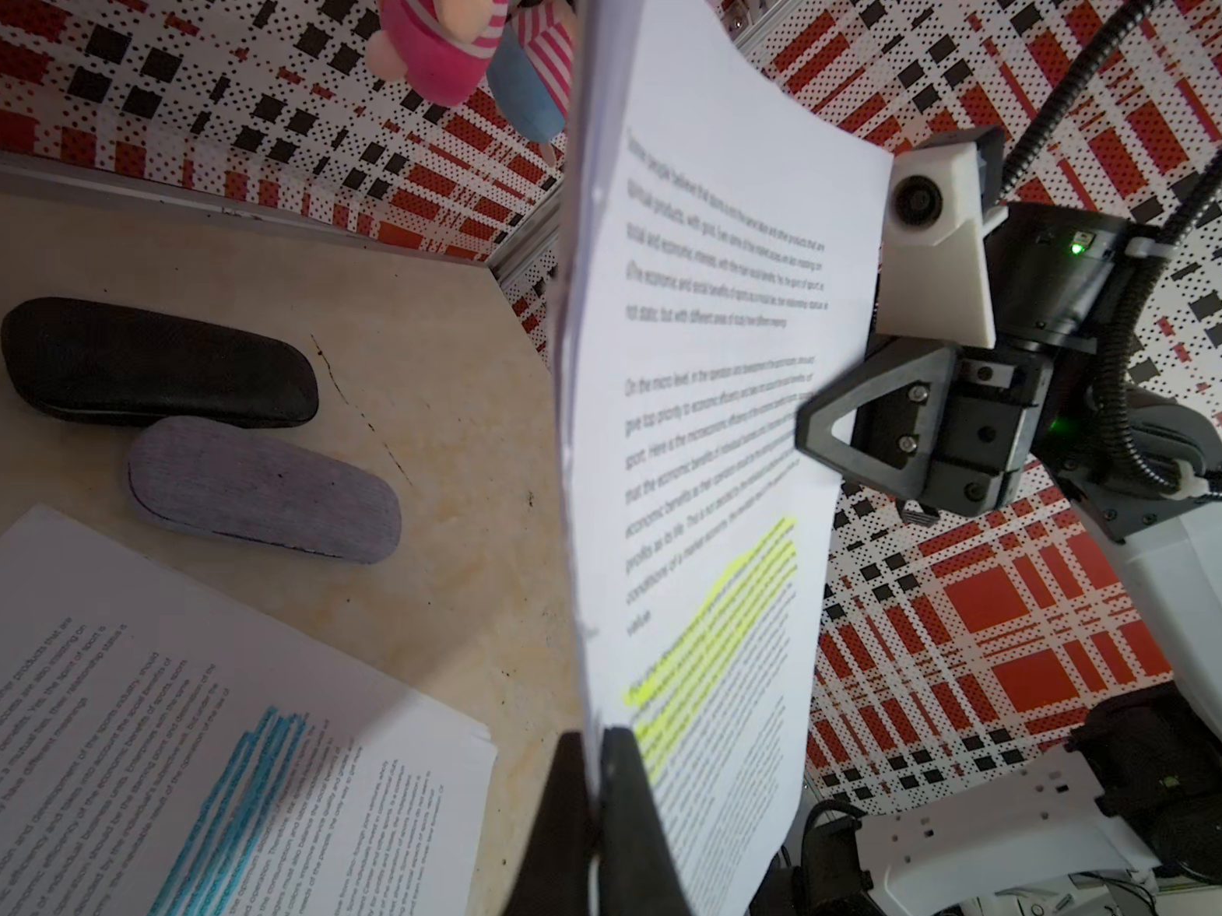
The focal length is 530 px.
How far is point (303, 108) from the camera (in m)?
0.46
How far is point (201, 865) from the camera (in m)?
0.24
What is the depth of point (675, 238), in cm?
10.5
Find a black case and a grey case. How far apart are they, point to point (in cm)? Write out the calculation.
Black case: pixel (108, 364), depth ~ 28.2 cm
Grey case: pixel (222, 481), depth ~ 29.6 cm
Difference across the image ~ 7.8 cm
Depth difference = 29.6 - 28.2 = 1.4 cm
Straight-line distance = sqrt(difference across the image**2 + depth difference**2) = sqrt(7.8**2 + 1.4**2) = 7.9 cm
